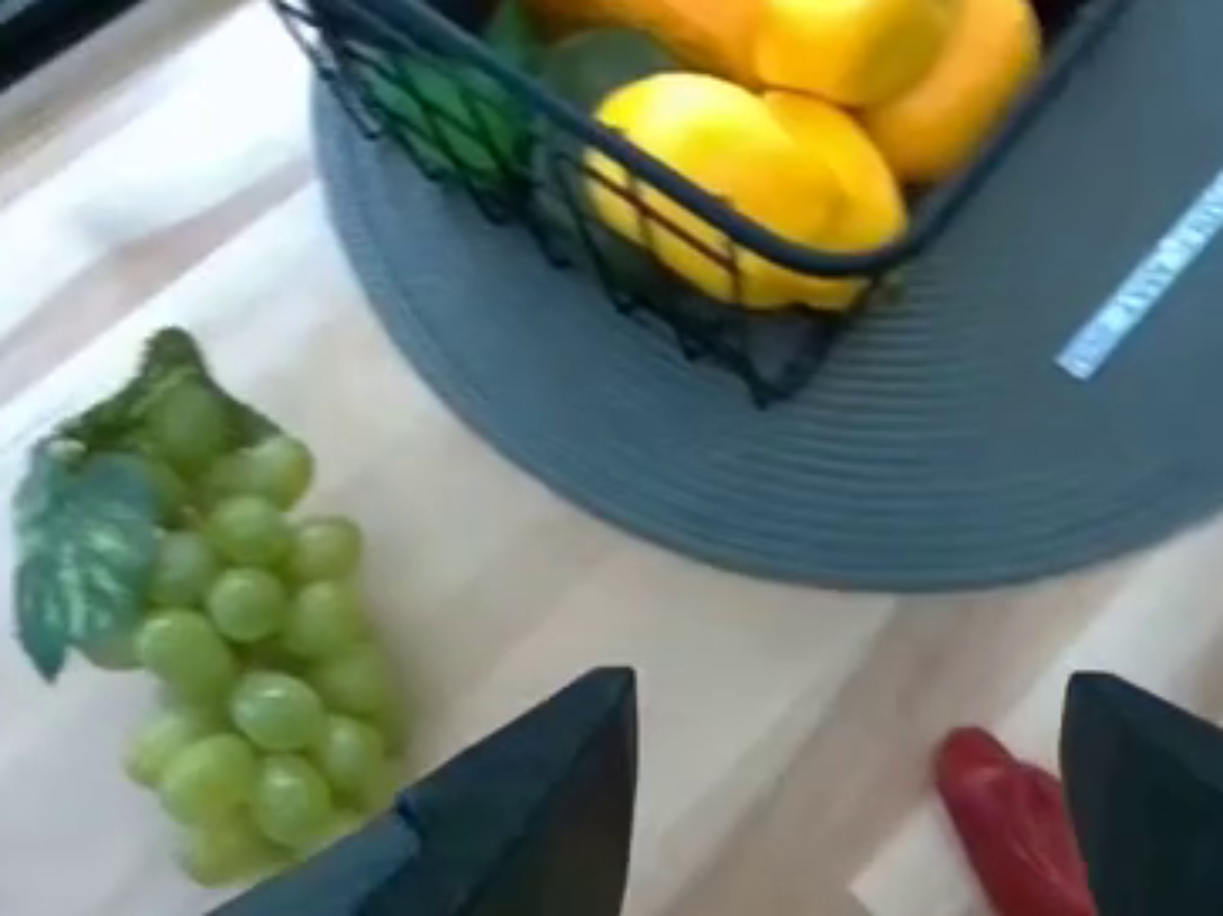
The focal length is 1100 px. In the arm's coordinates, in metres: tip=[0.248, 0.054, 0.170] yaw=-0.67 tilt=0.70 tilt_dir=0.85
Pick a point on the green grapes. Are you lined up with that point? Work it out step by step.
Green grapes: pixel (240, 624)
Where the gripper would land if lowered straight down: (787, 852)
Gap right in the picture: about -0.127 m
Gap up in the picture: about 0.046 m
Picture right, in the arm's axes = (cos(yaw), sin(yaw)) = (cos(-0.67), sin(-0.67)) = (0.784, -0.621)
Picture up, in the arm's axes = (-sin(yaw), cos(yaw)) = (0.621, 0.784)
Move = gap right * picture right + gap up * picture up = -0.127 * (0.784, -0.621) + 0.046 * (0.621, 0.784) = (-0.071, 0.115) m
Target = tip + move = (0.248, 0.054) + (-0.071, 0.115) = (0.177, 0.169) m
Distance to move = sqrt((-0.071)^2 + 0.115^2) = 0.135 m
Lined up (within 0.02 m)? 0.135 >= 0.02, so no
